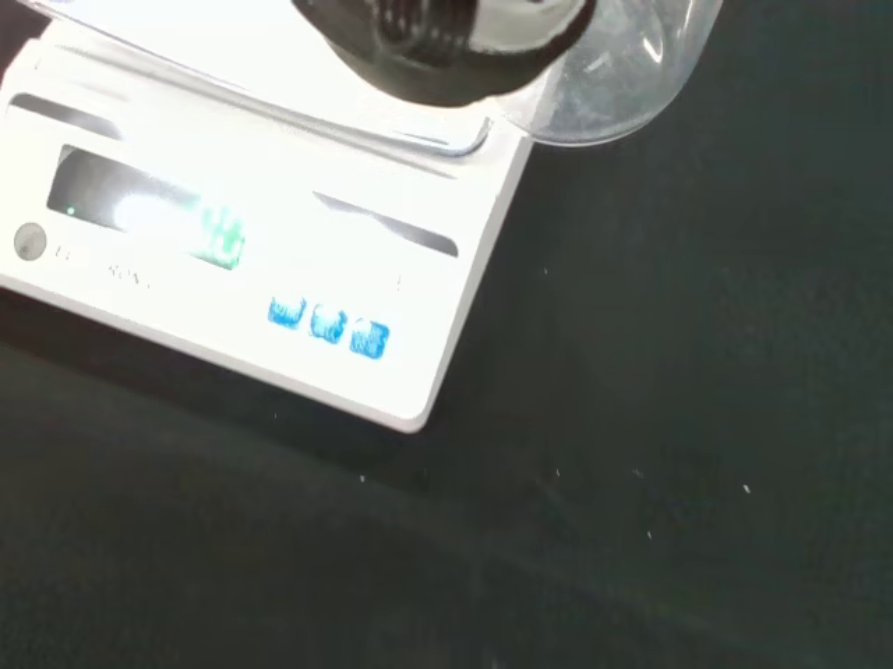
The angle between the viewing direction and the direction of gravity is 24 deg.
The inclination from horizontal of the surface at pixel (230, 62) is 0 deg.
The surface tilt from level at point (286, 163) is 22 deg.
